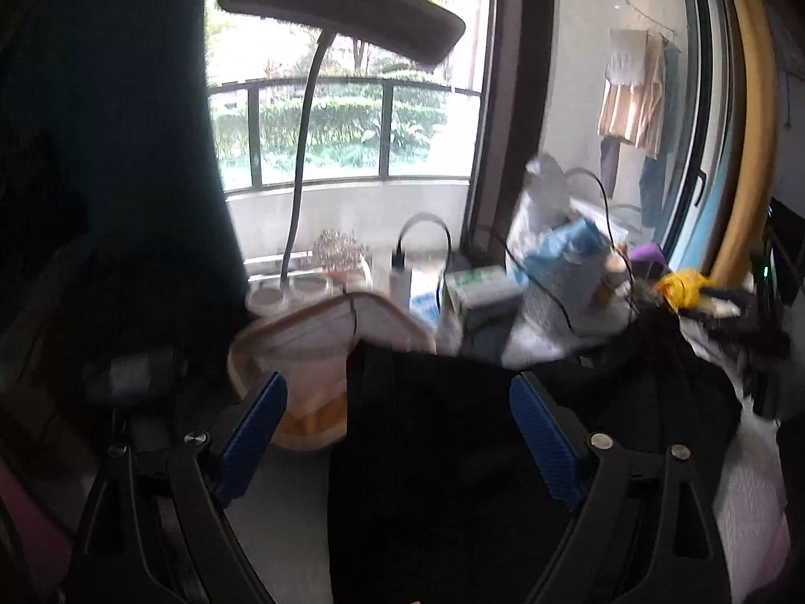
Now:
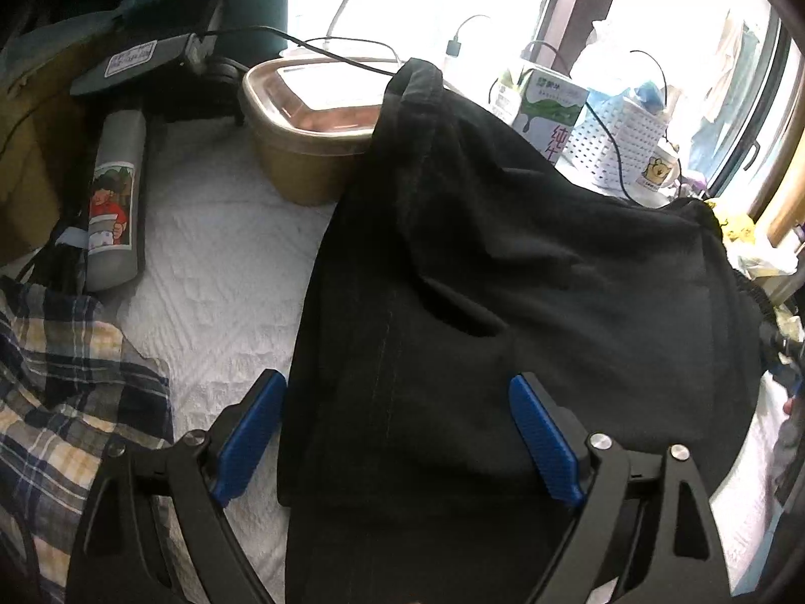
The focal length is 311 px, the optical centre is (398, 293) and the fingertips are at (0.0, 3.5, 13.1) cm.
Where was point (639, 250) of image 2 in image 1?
[590, 408]
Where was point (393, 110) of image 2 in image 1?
[357, 405]
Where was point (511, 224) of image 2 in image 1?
[471, 450]
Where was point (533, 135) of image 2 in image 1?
[479, 345]
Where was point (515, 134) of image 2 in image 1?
[462, 361]
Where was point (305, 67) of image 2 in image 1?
[275, 341]
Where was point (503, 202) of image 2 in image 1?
[460, 433]
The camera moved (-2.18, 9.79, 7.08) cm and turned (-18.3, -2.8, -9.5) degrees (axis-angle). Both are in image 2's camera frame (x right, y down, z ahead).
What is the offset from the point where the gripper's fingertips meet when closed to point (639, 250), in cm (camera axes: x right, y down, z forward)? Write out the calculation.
Match in image 1: (590, 408)
Lens distortion: too large to triangulate
Depth ≈ 18.8 cm
Right of the camera ≈ 18.8 cm
Down from the camera ≈ -3.4 cm
From the fingertips = (right, down, depth) - fingertips = (18.8, -3.4, 18.8) - (0.0, 3.5, 13.1) = (18.8, -6.9, 5.7) cm
Between the fingers? no
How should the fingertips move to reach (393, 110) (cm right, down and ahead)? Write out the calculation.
Match in image 1: (357, 405)
Lens distortion: too large to triangulate
Depth ≈ 14.2 cm
Right of the camera ≈ -0.3 cm
Down from the camera ≈ -9.5 cm
From the fingertips = (right, down, depth) - fingertips = (-0.3, -9.5, 14.2) - (0.0, 3.5, 13.1) = (-0.3, -13.0, 1.1) cm
Between the fingers? no
